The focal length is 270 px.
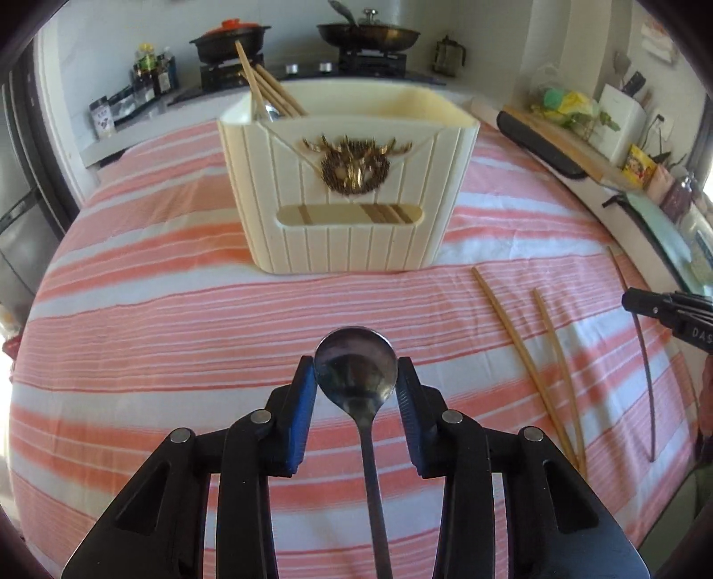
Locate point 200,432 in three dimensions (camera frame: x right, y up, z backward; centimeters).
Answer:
(-9.7, -8.7, -13.8)

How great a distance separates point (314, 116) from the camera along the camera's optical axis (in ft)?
0.697

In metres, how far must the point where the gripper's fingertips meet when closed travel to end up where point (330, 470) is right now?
0.067

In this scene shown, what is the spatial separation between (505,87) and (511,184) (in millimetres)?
645

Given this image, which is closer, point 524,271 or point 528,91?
point 524,271

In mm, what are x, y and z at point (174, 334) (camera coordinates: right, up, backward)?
(-136, -30, -175)

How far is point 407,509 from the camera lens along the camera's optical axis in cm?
12.0

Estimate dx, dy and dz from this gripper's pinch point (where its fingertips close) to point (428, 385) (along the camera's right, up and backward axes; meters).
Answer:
(0.049, -0.024, -0.038)

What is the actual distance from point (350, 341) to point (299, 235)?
0.107 meters

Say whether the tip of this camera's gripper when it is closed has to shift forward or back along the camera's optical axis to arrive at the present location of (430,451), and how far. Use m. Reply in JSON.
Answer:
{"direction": "back", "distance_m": 0.066}

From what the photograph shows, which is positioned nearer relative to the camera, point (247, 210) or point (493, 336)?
point (247, 210)

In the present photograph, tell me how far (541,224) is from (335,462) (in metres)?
0.347

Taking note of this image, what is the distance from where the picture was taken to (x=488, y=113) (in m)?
0.500

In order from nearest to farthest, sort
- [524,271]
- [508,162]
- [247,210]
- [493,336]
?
[247,210] < [493,336] < [524,271] < [508,162]

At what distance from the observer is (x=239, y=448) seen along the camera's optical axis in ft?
0.199

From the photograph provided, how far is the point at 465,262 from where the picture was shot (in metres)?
0.236

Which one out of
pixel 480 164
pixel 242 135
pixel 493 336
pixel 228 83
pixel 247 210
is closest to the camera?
pixel 242 135

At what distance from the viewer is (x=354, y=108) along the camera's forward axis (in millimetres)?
212

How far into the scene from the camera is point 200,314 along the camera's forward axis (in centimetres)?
18.8

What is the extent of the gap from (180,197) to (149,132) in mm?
382

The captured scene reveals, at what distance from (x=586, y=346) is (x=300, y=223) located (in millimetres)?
271

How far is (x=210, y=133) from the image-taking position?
40.4 cm

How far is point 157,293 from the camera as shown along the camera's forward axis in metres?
0.196

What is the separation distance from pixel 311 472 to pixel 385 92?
301 millimetres

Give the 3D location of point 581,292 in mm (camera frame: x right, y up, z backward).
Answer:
(249, 3, -223)

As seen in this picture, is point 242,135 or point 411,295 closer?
point 242,135

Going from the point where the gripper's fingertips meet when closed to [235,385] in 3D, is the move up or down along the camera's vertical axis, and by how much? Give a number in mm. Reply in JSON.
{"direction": "down", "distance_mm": 23}
